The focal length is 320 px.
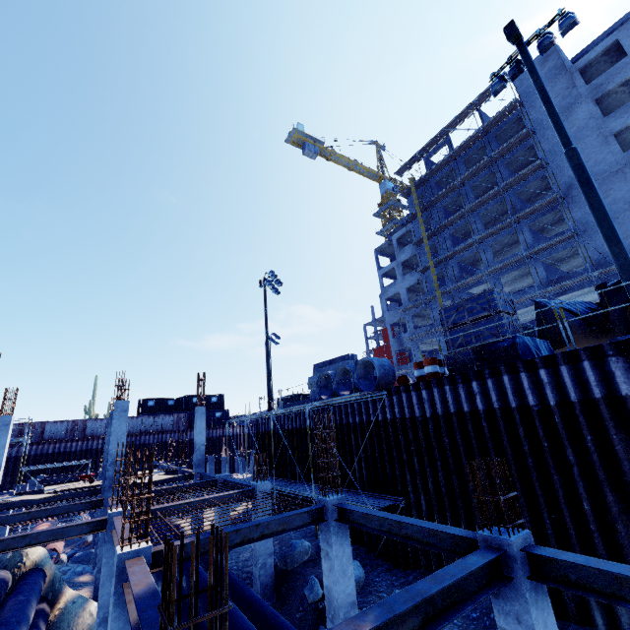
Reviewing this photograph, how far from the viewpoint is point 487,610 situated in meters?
8.44

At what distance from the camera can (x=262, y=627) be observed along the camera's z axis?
8.51 m

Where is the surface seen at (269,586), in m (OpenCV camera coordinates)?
(-1.70, 10.08, 11.70)

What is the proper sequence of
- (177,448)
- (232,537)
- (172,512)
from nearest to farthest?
1. (232,537)
2. (172,512)
3. (177,448)

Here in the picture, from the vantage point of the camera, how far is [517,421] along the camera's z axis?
9.02 metres

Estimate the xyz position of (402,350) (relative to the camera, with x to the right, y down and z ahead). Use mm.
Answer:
(12705, 5240, 45938)

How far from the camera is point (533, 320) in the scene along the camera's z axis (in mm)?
37438

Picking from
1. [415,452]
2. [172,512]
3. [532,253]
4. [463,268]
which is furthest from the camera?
[463,268]

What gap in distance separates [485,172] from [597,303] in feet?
92.3

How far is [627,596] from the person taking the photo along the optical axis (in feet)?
13.1

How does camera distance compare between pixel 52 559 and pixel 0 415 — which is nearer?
pixel 0 415

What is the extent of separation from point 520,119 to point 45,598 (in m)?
51.4

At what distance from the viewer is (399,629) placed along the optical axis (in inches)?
147

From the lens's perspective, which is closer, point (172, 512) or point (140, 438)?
point (172, 512)

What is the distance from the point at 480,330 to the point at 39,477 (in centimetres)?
4090

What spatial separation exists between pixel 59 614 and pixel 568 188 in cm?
4366

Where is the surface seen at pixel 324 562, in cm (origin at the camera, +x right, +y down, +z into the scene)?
(26, 678, 862)

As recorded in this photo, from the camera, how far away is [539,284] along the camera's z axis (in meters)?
30.1

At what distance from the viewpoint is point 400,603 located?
3.80m

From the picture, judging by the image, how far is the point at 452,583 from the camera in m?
4.18

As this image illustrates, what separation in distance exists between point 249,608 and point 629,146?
144 ft

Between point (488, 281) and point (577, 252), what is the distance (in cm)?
789

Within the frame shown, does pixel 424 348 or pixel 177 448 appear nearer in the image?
pixel 177 448
